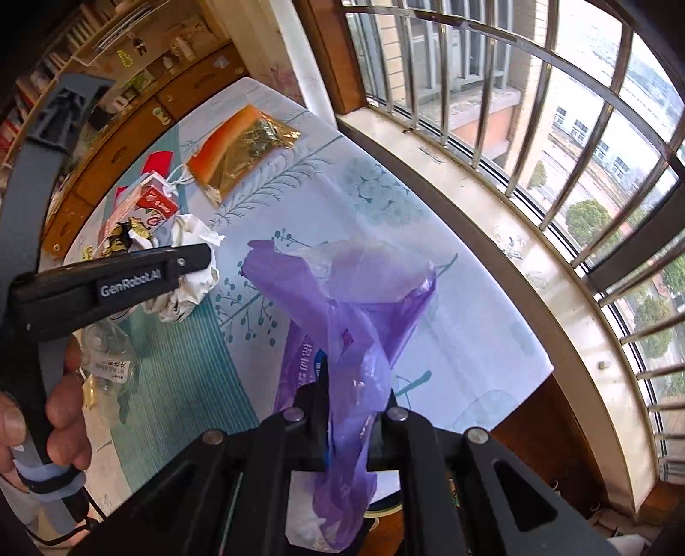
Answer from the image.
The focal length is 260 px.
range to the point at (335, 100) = 71.5 cm
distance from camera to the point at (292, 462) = 6.5 cm
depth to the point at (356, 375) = 8.3 cm
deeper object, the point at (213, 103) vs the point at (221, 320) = the point at (213, 103)
